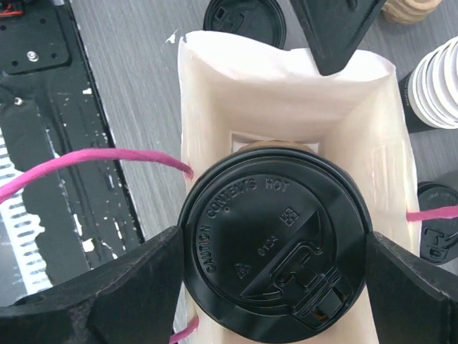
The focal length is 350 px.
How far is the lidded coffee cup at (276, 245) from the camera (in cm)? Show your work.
True size ~ 8.1 cm
Endpoints: (269, 147), (284, 342)
Apparent size = sqrt((284 - 269)**2 + (342 - 147)**2) = 196 px
Distance from the camera = focal length * true size / apparent size = 350 * 8.1 / 196 = 14.5 cm
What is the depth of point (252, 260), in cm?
14.2
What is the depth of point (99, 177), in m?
0.401
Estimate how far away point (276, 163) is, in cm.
14.0
